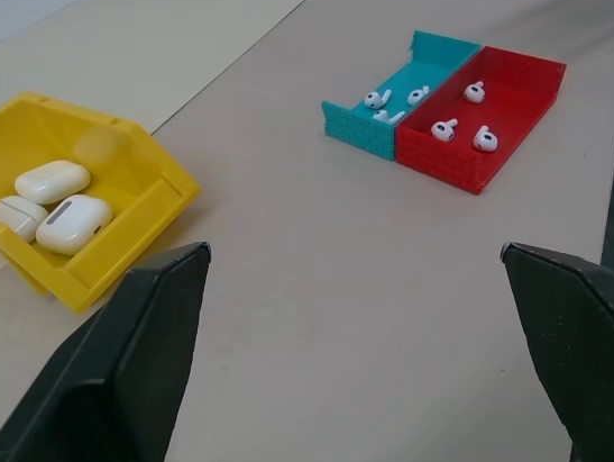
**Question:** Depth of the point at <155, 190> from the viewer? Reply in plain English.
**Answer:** Measured from the camera, the point at <155, 190> is 29.6 centimeters away.

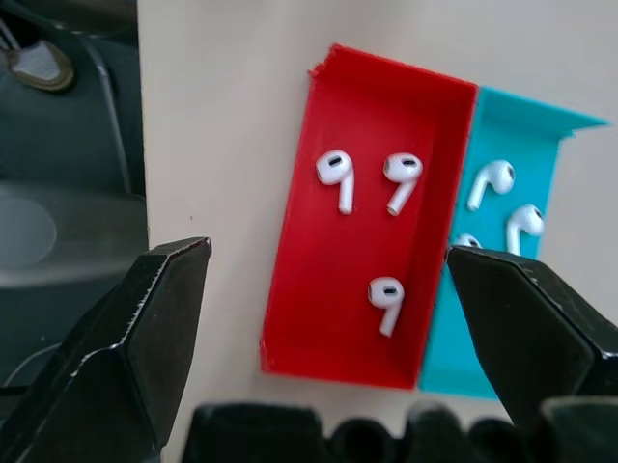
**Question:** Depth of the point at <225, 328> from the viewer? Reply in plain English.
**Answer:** Measured from the camera, the point at <225, 328> is 19.4 centimeters away.

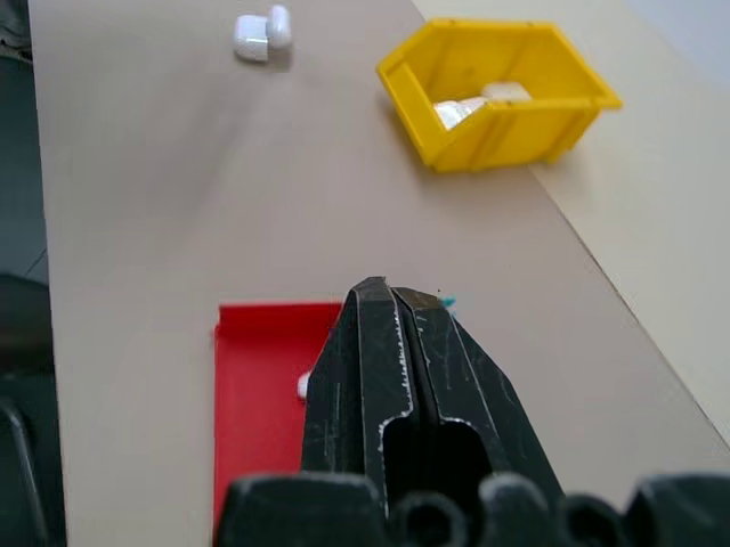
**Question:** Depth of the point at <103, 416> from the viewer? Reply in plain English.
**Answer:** Measured from the camera, the point at <103, 416> is 23.0 centimeters away.

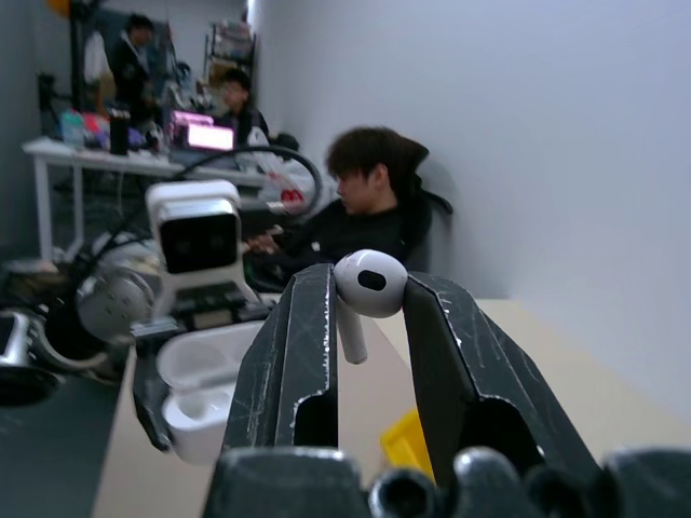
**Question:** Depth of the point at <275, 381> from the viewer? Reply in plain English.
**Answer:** Measured from the camera, the point at <275, 381> is 6.1 centimeters away.

